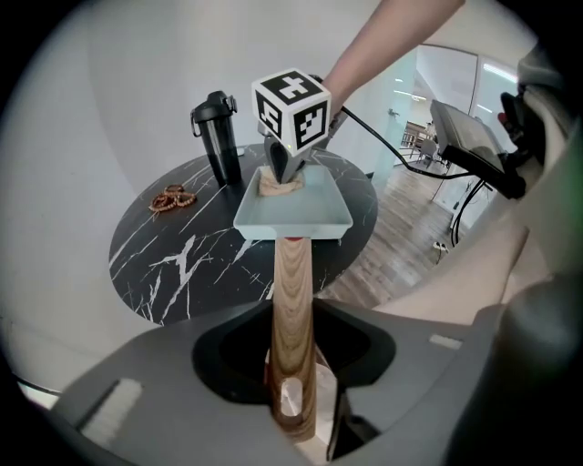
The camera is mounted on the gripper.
The distance between the lens and the black bottle at pixel (219, 136) is 241 mm.
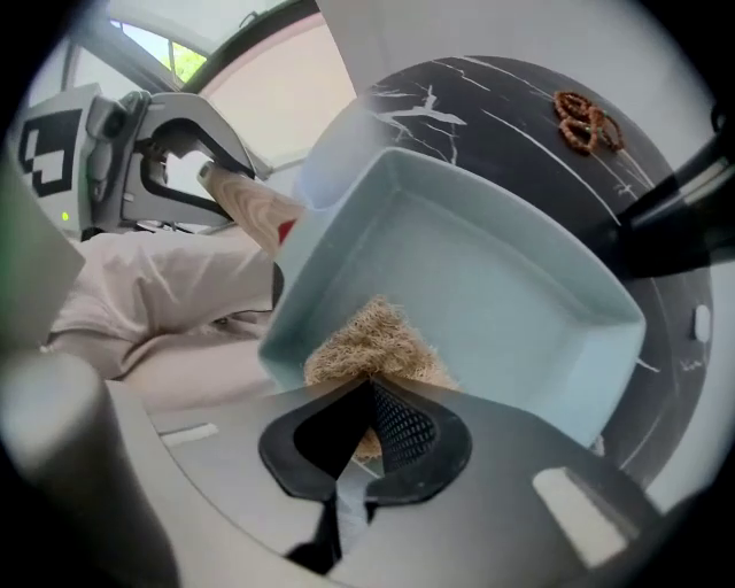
The distance between the lens and the square pan at pixel (493, 276) is 94 mm.
